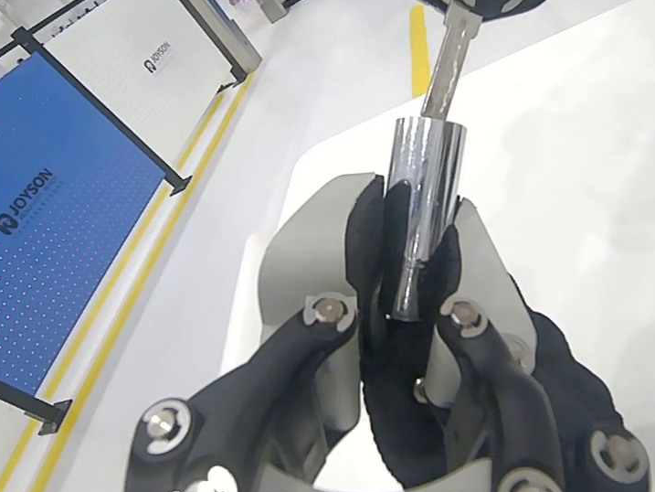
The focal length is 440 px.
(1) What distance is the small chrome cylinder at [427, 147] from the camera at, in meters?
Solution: Approximately 0.11 meters.
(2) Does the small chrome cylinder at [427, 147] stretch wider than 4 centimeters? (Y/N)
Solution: N
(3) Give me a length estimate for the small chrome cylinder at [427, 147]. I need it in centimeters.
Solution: It measures roughly 5 centimeters.
